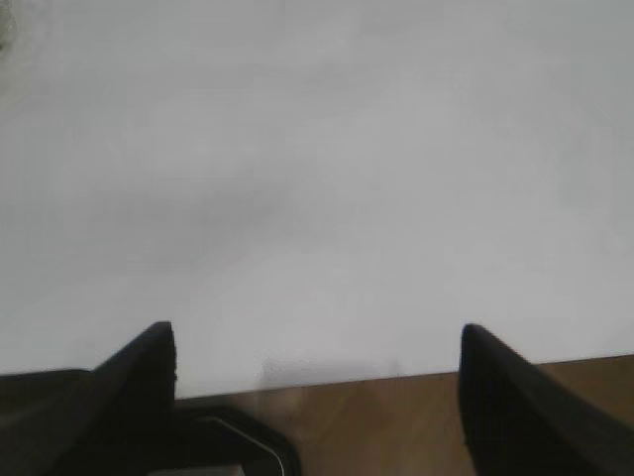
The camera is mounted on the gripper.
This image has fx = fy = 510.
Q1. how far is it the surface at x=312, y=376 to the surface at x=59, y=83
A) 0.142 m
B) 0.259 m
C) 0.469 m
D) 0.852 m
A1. B

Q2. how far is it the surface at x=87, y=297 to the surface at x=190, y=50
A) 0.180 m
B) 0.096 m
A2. A

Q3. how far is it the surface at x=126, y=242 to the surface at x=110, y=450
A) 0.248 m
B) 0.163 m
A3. A

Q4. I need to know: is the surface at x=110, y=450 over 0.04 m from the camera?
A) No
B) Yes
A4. B

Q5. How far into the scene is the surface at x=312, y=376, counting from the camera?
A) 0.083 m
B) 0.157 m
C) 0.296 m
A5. C

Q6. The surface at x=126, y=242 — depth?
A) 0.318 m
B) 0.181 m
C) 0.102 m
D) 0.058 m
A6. A

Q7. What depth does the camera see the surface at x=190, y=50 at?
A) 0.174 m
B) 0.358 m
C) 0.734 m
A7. B

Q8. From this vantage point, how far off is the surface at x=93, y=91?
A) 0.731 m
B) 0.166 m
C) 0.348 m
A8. C

